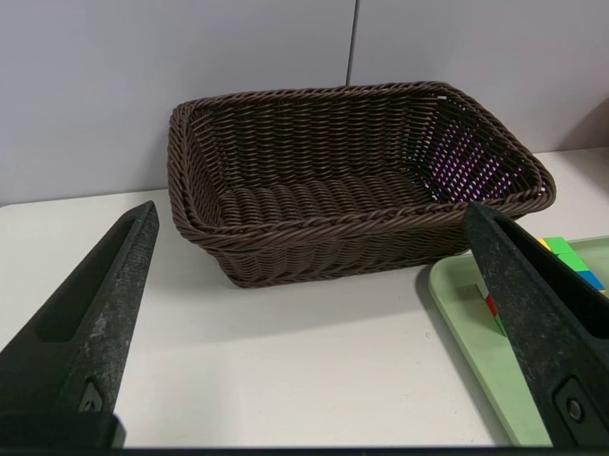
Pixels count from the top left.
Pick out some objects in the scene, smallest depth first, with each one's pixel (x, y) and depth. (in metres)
colorful puzzle cube: [557, 246]; 0.323 m
dark brown wicker basket: [285, 186]; 0.459 m

